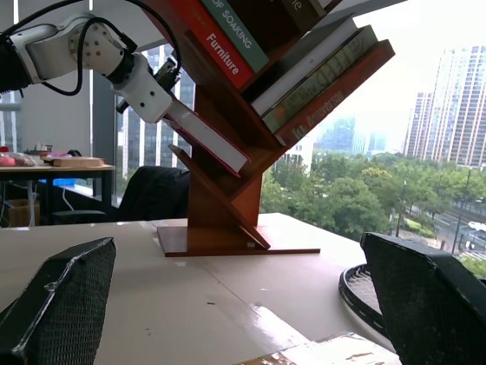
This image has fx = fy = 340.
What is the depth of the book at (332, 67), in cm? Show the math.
Physical size ≈ 20.9 cm
Edges: (267, 126), (373, 31)
Apparent size = √((373 − 267)² + (126 − 31)²) = 142 px
Depth = focal length × physical size ÷ apparent size = 340 × 20.9 ÷ 142 = 50.0 cm
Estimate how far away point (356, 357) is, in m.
0.276
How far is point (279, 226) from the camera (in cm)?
73.5
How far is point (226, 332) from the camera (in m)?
0.347
